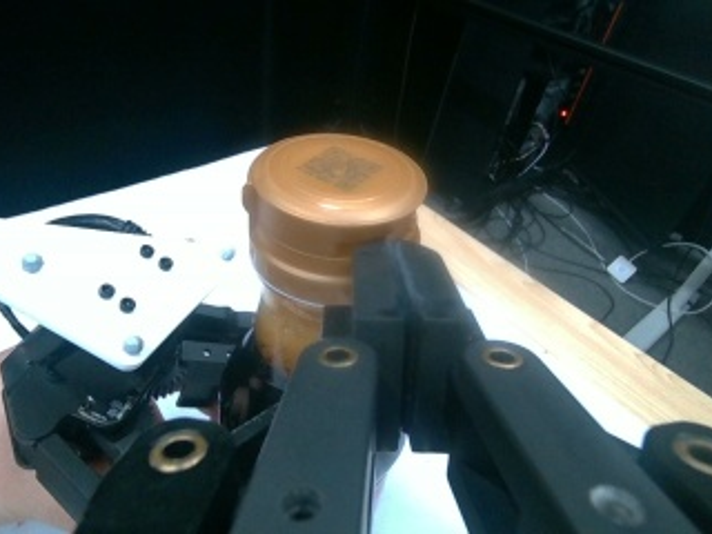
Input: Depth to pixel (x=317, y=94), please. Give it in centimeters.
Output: Looks like 130.8 centimeters.
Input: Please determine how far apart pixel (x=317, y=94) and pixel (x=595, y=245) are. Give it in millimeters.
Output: Best guess: 1119 millimeters.
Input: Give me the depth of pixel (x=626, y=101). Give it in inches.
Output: 62.5 inches.
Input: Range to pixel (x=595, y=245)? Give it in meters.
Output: It's 1.729 meters away.
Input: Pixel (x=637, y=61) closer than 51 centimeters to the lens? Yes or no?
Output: No.
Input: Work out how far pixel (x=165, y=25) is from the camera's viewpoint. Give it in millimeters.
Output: Roughly 931 millimeters.
